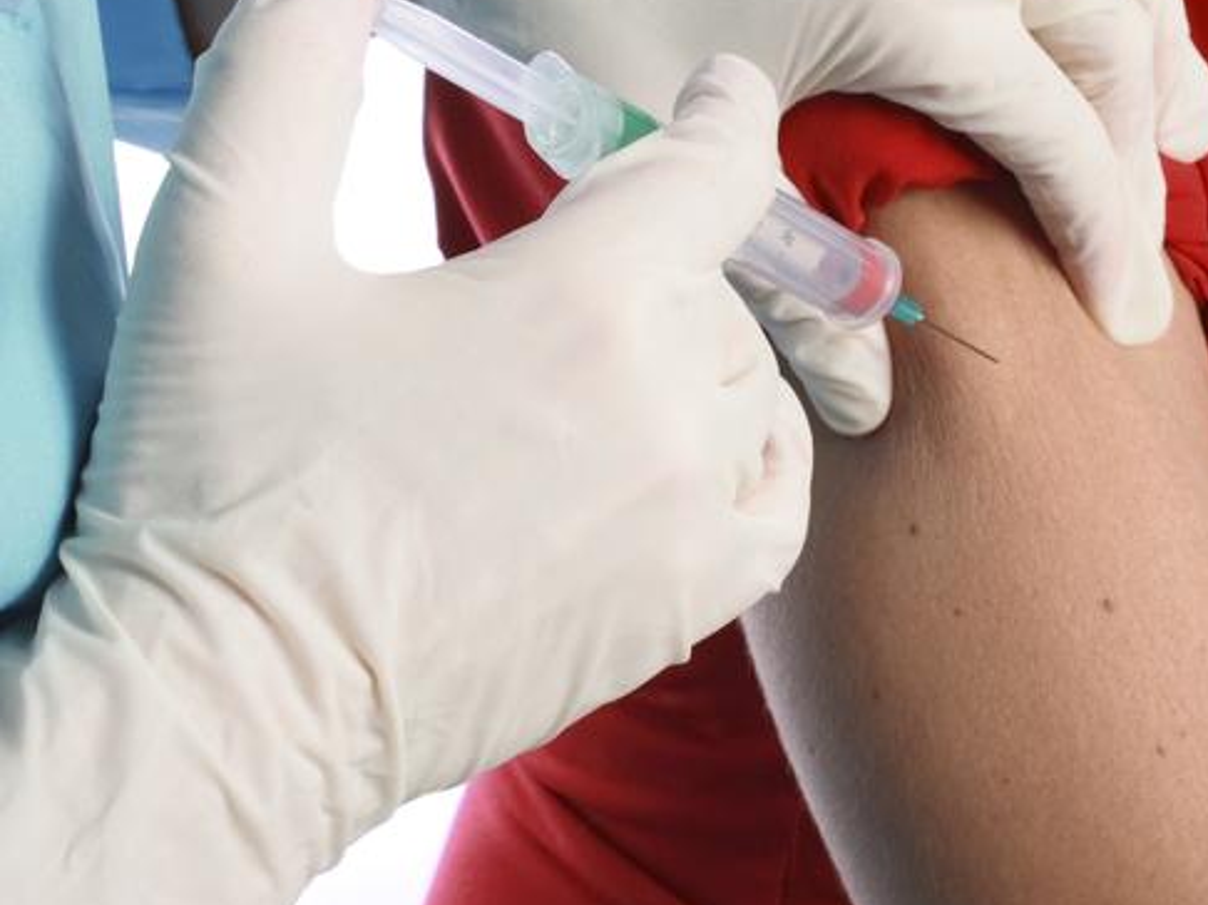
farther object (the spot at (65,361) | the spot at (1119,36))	The spot at (1119,36).
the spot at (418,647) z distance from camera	45.1 cm.
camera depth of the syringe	49.3 cm.
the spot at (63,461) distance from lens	44.7 cm.
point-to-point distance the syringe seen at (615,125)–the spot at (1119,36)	10.5 cm.
